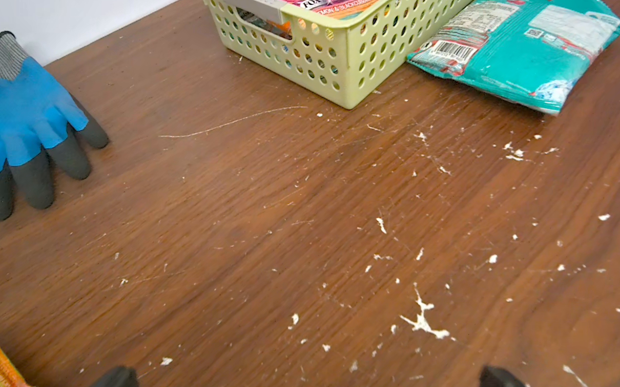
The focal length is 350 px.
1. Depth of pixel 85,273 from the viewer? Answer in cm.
approximately 25.7cm
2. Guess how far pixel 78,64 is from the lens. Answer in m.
approximately 0.428m
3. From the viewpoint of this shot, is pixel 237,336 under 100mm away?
nope
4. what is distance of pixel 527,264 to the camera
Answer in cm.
approximately 22.5cm
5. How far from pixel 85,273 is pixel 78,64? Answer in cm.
approximately 29.5cm
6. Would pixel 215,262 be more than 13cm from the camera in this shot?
yep
